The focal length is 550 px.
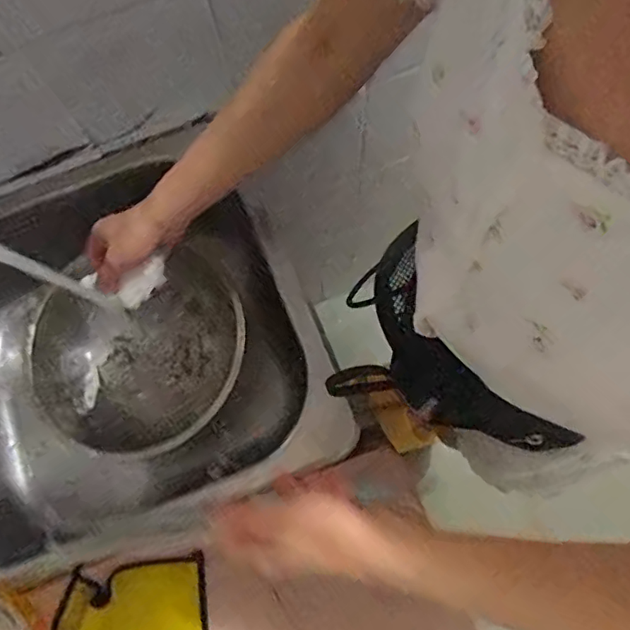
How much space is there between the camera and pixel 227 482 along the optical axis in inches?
19.16

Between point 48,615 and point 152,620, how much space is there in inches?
3.25

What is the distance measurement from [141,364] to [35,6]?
320mm

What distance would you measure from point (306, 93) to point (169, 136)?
0.660 feet

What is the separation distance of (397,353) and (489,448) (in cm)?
18.1

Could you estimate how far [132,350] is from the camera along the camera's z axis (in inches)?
22.37

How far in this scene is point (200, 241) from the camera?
561mm

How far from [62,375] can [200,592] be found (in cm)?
25.8

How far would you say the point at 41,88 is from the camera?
18.45 inches

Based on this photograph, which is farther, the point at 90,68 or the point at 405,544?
the point at 90,68

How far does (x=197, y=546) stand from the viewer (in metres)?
0.47

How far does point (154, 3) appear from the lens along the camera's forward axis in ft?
1.42

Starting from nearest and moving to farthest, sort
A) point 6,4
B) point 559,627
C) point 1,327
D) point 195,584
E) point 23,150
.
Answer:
point 559,627 < point 6,4 < point 195,584 < point 23,150 < point 1,327

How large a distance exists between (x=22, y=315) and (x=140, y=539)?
344 mm

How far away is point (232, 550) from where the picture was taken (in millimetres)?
343

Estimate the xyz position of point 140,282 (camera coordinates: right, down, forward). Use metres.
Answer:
(-0.164, -0.030, 0.523)

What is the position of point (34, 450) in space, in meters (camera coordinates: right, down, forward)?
(-0.316, 0.153, 0.625)

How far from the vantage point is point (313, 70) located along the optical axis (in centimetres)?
41.4

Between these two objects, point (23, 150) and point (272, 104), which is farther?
point (23, 150)

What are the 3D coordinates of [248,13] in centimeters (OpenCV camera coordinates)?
(-5.7, -25.8, 47.5)

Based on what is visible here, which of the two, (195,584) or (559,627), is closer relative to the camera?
(559,627)

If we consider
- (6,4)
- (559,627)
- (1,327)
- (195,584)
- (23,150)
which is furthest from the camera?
(1,327)

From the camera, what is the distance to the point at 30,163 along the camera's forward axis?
533mm
